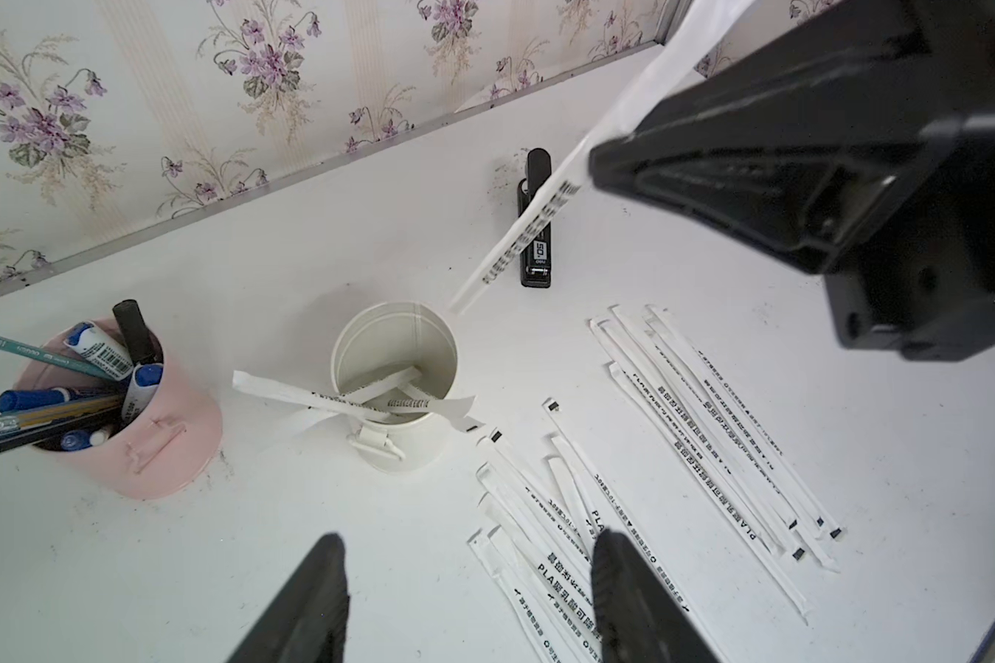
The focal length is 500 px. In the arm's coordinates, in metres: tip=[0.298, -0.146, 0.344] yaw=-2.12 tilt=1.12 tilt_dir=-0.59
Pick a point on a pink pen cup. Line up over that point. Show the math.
Pink pen cup: pixel (149, 462)
Where the gripper would land: (441, 645)
Error right in the image ≈ -0.212 m
Error up in the image ≈ 0.097 m
Image right, in the arm's axes = (cos(yaw), sin(yaw)) = (cos(-2.12), sin(-2.12)) = (-0.522, -0.853)
Image up, in the arm's axes = (-sin(yaw), cos(yaw)) = (0.853, -0.522)
Move = error right * image right + error up * image up = -0.212 * (-0.522, -0.853) + 0.097 * (0.853, -0.522) = (0.193, 0.130) m
New position = tip + move = (0.298, -0.146) + (0.193, 0.130) = (0.491, -0.016) m
Distance to move = sqrt(0.193^2 + 0.130^2) = 0.233 m
Lined up before the move (within 0.02 m)? 0.233 >= 0.02, so no
